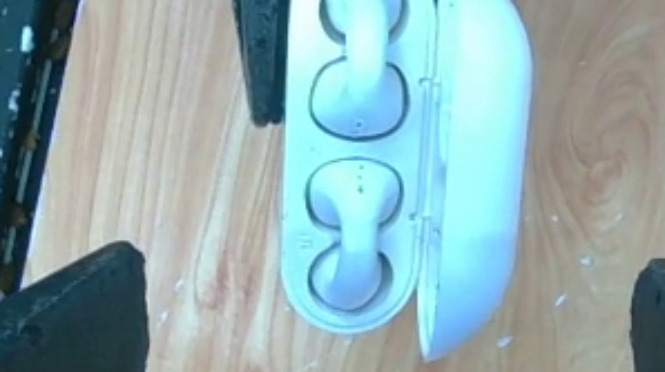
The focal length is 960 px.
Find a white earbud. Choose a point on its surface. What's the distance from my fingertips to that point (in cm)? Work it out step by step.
Where the fingertips would meet: pixel (386, 275), depth: about 14.9 cm
White earbud: pixel (353, 192), depth: about 15.5 cm
Ahead = object depth - fingertip depth = 15.5 - 14.9 = 0.6 cm
Right of the fingertips: about -0.6 cm
Down from the fingertips: about -1.3 cm
Total distance = sqrt(ahead^2 + right^2 + down^2) = sqrt(0.6^2 + (-0.6)^2 + (-1.3)^2) = 1.6 cm
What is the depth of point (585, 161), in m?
0.290
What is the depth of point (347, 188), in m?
0.155
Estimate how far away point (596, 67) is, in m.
0.290
